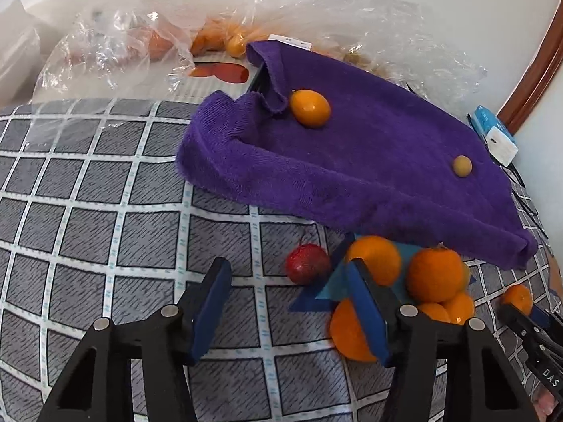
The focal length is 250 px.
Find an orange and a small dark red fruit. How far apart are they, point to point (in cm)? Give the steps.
Orange: at (380, 255), depth: about 12.7 cm
Small dark red fruit: at (307, 262), depth: about 12.3 cm
Difference in the image plane: about 4.1 cm
Depth difference = 12.7 - 12.3 = 0.4 cm
Distance = sqrt(difference in the image plane^2 + depth difference^2) = sqrt(4.1^2 + 0.4^2) = 4.1 cm
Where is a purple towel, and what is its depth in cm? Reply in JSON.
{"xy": [376, 172], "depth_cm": 20.2}
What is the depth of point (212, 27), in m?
0.264
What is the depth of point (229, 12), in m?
0.260
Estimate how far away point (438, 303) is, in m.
0.126
